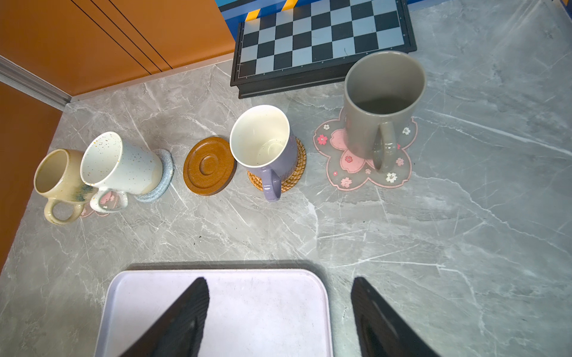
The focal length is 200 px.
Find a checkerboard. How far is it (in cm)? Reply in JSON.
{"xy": [318, 35], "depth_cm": 36.5}
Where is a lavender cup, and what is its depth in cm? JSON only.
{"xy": [263, 140], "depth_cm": 33.7}
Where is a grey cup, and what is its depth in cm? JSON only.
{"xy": [386, 79], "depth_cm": 25.2}
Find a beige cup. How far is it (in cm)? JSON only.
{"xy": [58, 192], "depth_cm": 36.5}
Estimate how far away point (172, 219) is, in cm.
37.8
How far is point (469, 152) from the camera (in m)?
0.276
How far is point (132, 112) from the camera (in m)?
0.510
